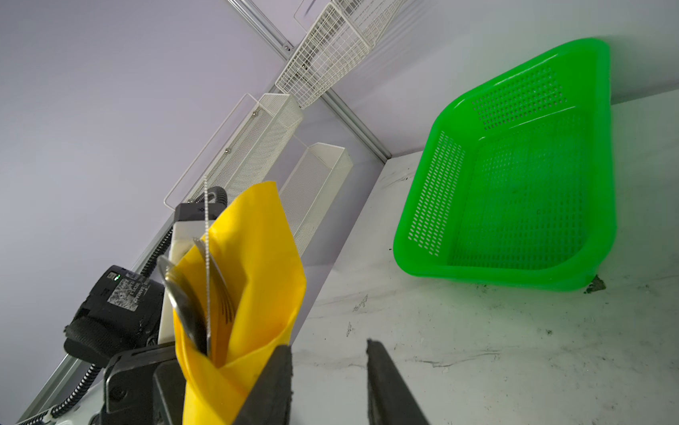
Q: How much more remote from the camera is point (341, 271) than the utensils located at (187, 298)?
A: By about 60.7 cm.
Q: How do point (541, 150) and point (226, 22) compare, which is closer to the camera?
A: That's point (541, 150).
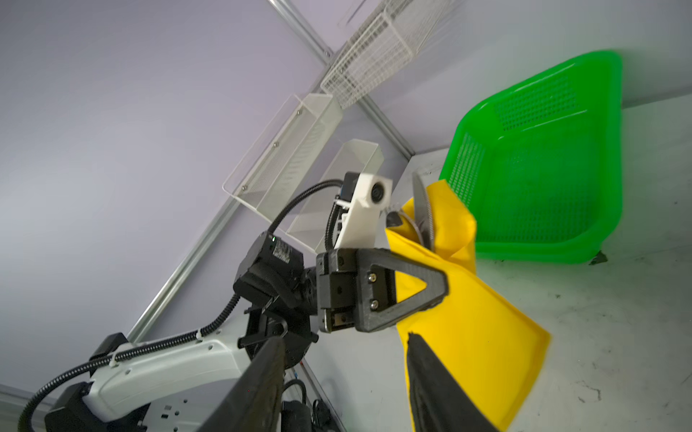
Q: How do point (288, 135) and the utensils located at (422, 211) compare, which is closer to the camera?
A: That's the utensils located at (422, 211).
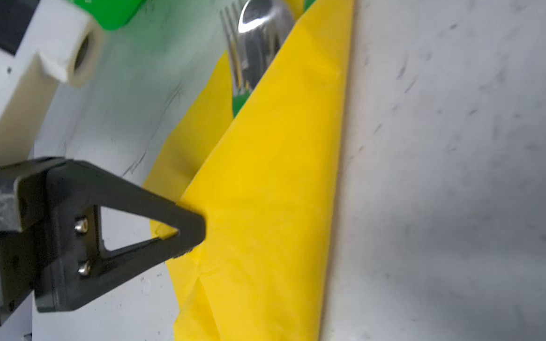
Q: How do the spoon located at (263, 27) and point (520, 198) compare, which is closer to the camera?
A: That's point (520, 198).
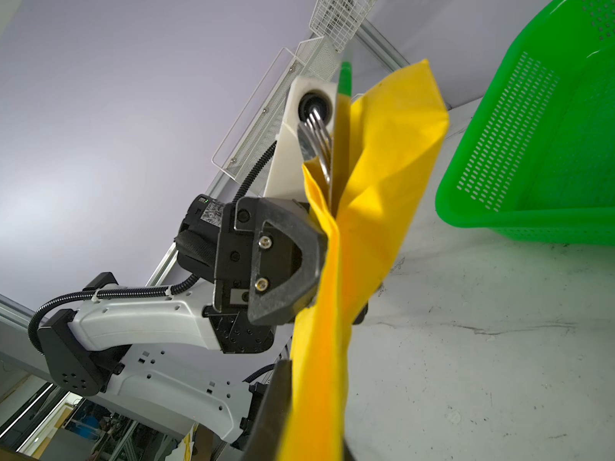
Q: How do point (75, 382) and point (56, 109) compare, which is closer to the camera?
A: That's point (75, 382).
